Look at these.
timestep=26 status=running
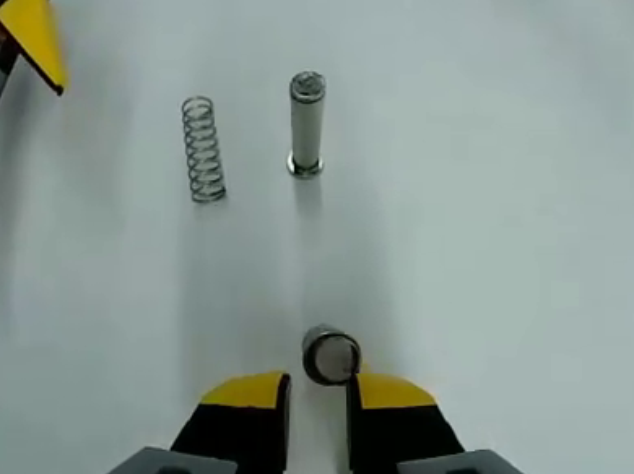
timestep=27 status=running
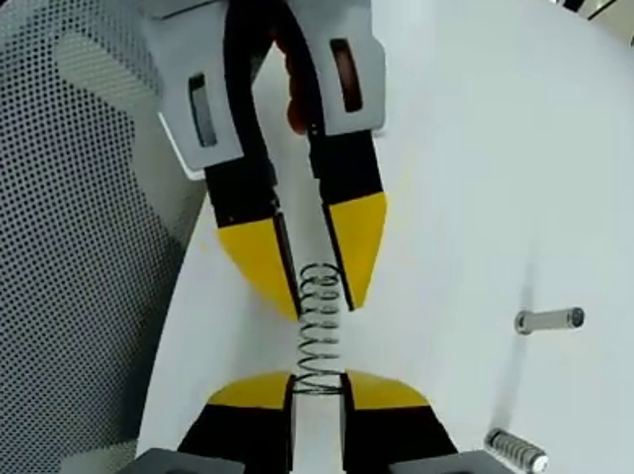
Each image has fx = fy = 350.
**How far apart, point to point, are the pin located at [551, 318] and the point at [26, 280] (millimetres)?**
The distance is about 296 mm.

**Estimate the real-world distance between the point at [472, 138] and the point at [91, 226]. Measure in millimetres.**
Close to 270 mm.

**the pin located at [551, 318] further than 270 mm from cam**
No.

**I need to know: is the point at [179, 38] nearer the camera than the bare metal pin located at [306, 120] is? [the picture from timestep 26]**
No.

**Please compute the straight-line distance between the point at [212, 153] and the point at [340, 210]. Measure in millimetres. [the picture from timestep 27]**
48 mm or so.

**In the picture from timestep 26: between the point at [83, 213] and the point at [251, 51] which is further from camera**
The point at [251, 51] is deeper.

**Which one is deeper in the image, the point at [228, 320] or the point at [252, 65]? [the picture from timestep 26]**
Farther: the point at [252, 65]

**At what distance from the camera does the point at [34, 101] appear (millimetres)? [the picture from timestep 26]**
Depth: 160 mm.

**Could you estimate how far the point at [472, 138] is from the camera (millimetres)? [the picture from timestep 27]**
235 mm or so.

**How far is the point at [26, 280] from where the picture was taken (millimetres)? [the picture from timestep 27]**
140 mm from the camera.

